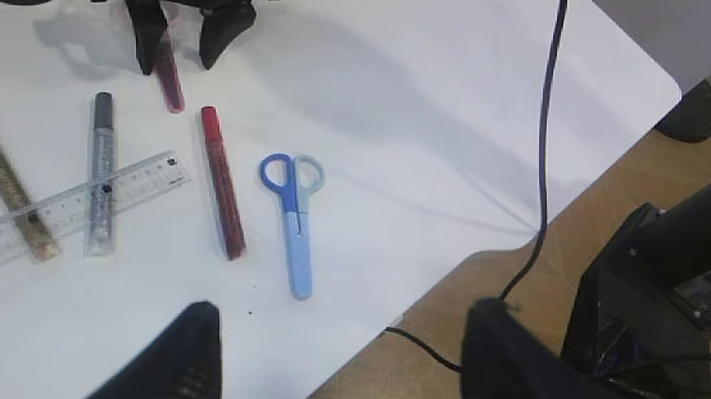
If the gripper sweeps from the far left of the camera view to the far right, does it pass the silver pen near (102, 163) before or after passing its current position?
before

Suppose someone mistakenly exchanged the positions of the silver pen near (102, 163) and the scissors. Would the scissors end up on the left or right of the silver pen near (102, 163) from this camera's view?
left

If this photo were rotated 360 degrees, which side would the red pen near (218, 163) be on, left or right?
left

